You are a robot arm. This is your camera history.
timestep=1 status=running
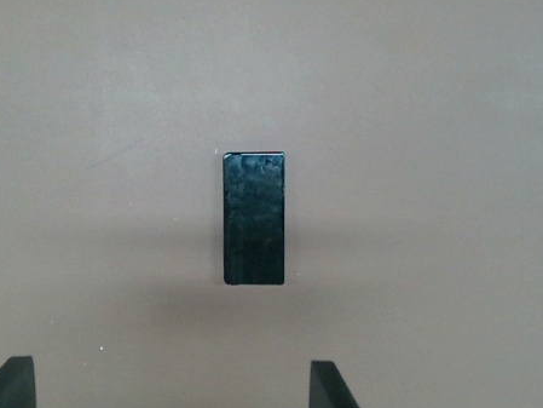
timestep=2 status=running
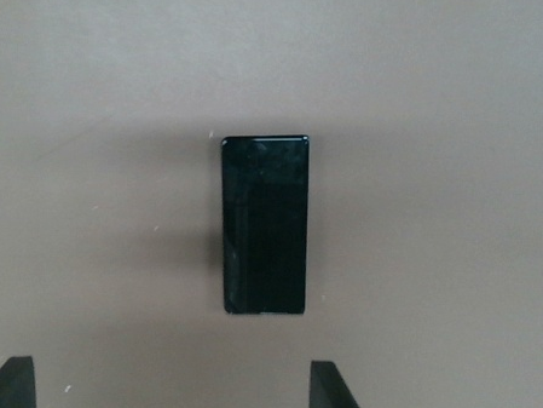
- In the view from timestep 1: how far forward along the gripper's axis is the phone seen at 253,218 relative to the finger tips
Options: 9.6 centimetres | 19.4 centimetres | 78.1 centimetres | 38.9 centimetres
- 38.9 centimetres
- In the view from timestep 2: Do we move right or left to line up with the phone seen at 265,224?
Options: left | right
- right
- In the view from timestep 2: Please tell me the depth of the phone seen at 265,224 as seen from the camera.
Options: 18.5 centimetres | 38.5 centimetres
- 38.5 centimetres
